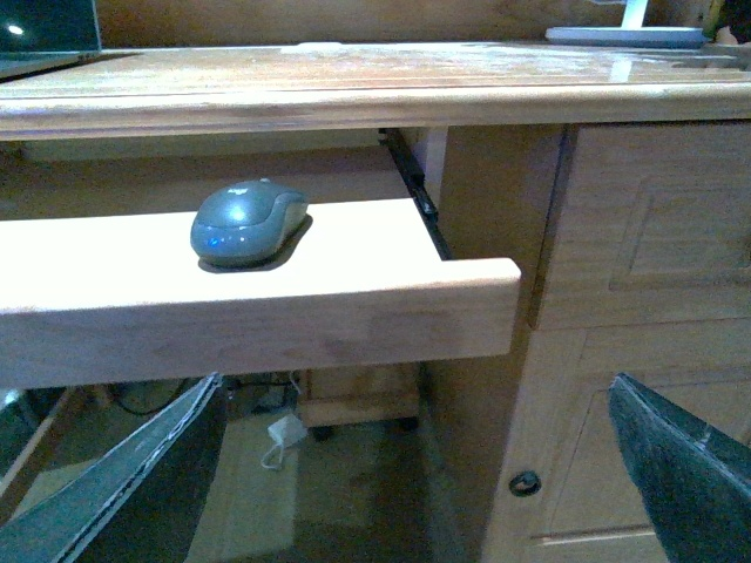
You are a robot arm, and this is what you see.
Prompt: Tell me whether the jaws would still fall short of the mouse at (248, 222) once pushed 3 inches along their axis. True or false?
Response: True

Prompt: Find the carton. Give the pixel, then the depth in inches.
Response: Not in this picture

